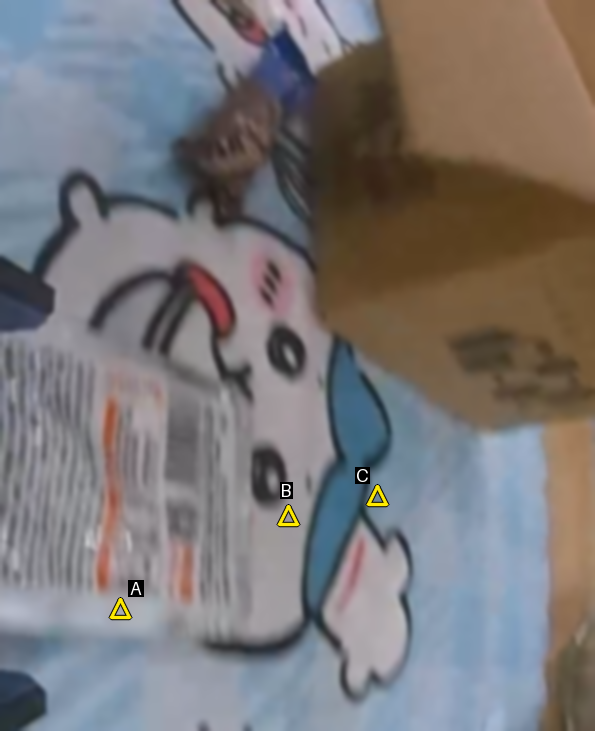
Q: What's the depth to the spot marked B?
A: 0.195 m
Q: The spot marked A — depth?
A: 0.136 m
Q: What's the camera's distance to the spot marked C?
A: 0.241 m
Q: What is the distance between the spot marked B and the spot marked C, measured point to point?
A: 0.056 m
